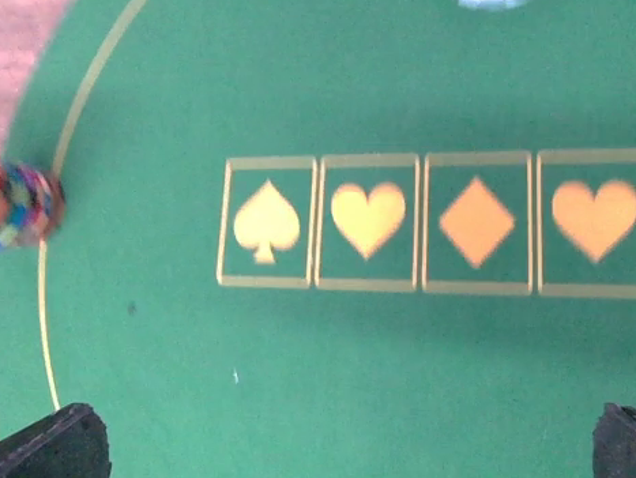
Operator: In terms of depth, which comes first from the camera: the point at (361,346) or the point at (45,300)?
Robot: The point at (361,346) is closer to the camera.
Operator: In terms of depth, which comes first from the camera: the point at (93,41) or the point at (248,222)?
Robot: The point at (248,222) is closer to the camera.
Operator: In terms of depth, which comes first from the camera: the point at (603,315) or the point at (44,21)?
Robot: The point at (603,315) is closer to the camera.
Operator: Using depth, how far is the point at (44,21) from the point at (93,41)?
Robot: Best guess: 4.0 centimetres.
